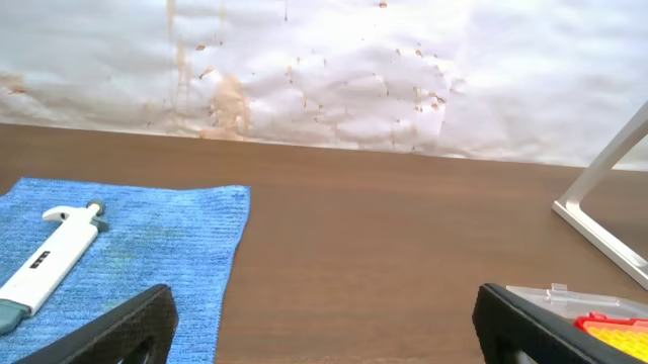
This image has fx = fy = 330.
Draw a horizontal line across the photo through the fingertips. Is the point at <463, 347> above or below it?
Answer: below
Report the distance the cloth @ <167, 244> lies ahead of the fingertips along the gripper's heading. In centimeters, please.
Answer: 19.8 cm
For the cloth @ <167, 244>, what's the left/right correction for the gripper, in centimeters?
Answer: 17.1 cm to the left
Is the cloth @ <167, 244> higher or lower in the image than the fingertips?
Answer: higher
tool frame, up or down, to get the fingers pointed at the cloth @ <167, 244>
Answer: down
